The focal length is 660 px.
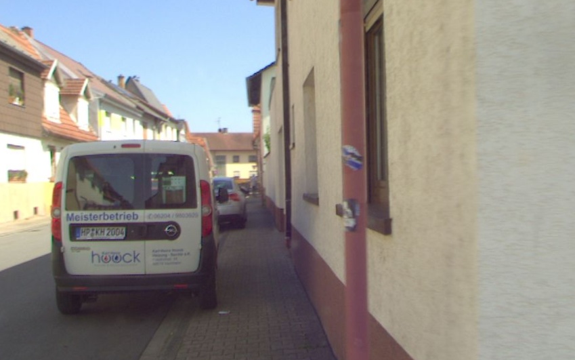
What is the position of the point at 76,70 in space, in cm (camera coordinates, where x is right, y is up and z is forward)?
(-1284, 644, 4033)

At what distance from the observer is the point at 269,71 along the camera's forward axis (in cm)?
3344

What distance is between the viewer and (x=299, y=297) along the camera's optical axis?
7773 mm

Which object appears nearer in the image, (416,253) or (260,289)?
(416,253)

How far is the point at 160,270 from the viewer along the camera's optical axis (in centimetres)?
691

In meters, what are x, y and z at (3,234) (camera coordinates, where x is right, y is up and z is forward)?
(-8.17, -1.50, 18.92)

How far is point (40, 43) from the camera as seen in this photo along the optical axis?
37246 millimetres

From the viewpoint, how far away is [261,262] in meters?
11.2

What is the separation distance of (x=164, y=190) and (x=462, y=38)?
5.26 m

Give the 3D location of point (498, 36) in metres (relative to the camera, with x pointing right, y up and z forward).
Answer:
(0.65, 0.42, 2.06)

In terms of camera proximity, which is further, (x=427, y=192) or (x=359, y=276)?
(x=359, y=276)

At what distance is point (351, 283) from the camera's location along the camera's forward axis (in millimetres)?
4480

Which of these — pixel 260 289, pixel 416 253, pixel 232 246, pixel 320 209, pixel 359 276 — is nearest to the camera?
pixel 416 253

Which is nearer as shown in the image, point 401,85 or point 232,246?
point 401,85

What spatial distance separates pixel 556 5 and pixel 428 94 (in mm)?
657

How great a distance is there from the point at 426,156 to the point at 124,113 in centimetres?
4168

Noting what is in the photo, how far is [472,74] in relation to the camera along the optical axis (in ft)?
7.02

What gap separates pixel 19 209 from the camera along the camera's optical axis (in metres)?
24.4

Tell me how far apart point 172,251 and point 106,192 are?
1.14 metres

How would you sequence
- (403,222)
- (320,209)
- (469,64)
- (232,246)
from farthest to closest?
1. (232,246)
2. (320,209)
3. (403,222)
4. (469,64)

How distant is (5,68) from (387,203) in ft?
70.9

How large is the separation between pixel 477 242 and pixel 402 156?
38.9 inches

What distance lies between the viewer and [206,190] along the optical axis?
7133 mm
